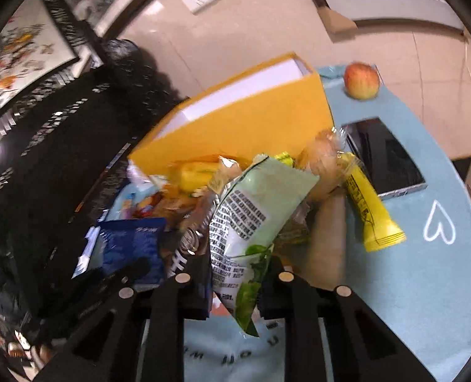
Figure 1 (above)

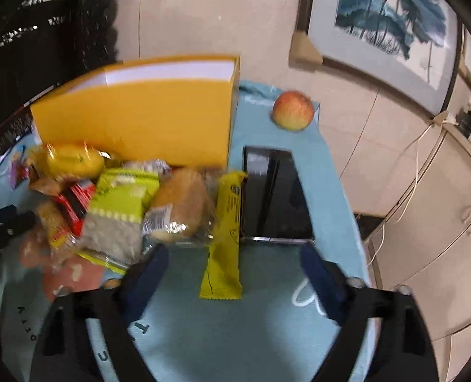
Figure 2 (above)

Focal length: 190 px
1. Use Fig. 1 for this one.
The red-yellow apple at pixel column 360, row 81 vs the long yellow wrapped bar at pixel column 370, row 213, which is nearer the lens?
The long yellow wrapped bar.
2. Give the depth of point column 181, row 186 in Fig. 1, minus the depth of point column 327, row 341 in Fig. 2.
12.4 centimeters.
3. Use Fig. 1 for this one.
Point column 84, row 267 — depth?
32.5 centimeters.
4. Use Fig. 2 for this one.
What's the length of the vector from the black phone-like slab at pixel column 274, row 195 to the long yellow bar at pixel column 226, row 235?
7.7 centimeters.
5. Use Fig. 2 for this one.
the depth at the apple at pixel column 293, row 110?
30.1 centimeters.
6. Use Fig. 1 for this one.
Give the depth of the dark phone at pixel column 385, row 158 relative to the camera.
17.5 centimeters.
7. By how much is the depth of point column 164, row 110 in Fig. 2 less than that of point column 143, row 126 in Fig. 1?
45.3 centimeters.
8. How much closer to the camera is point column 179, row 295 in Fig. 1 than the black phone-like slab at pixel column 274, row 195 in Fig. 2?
13.9 centimeters.
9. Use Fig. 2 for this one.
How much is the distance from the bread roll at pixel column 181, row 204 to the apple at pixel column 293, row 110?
26.2 centimeters.
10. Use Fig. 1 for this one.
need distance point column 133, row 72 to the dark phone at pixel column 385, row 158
73.7 centimeters.
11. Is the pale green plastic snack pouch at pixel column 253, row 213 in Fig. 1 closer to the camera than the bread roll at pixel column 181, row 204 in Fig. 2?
Yes.
